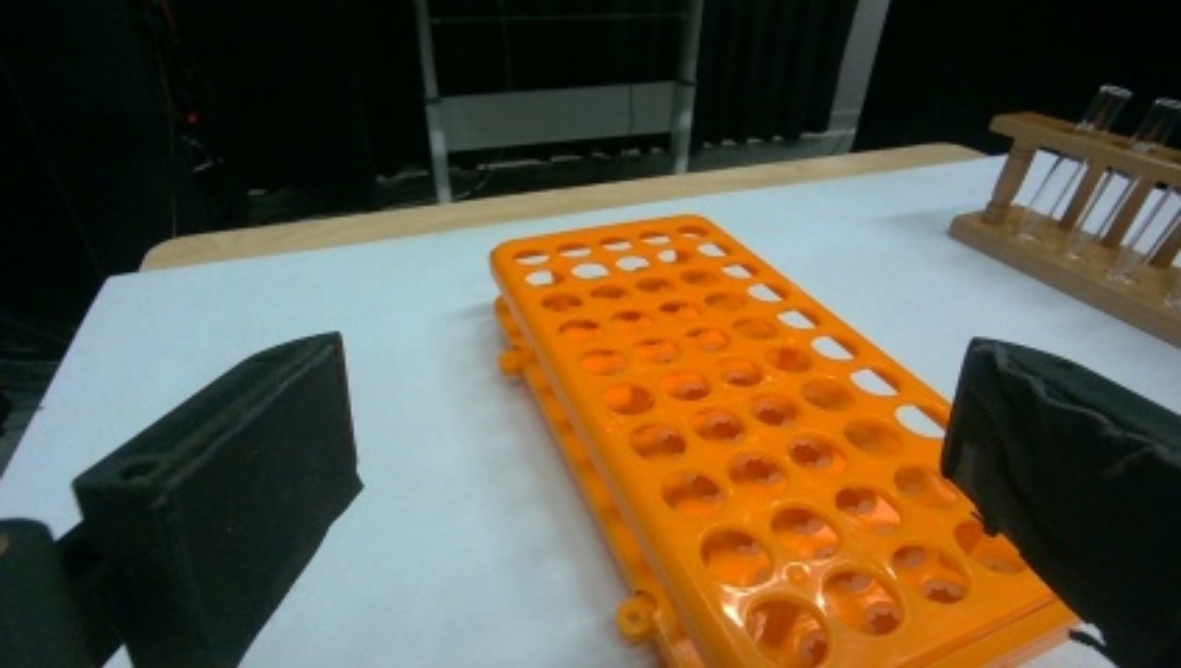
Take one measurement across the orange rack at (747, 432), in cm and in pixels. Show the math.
Real size ≈ 12.6 cm
Edge pixels: (600, 525), (918, 382)
Size in pixels = √((918 - 600)² + (525 - 382)²) = 349 px
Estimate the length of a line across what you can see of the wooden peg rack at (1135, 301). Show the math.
Real size ≈ 9.1 cm
Edge pixels: (1064, 289), (1123, 136)
Size in pixels = √((1123 - 1064)² + (289 - 136)²) = 164 px
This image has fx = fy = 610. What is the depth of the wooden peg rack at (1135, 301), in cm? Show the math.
Distance = focal length · real size / size in pixels = 610 · 9.1 / 164 = 33.8 cm
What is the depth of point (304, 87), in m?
1.549
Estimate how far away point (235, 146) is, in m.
1.783
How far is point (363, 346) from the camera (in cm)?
31.2
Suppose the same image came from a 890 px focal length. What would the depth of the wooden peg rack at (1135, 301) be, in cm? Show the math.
Distance = focal length · real size / size in pixels = 890 · 9.1 / 164 = 49.4 cm
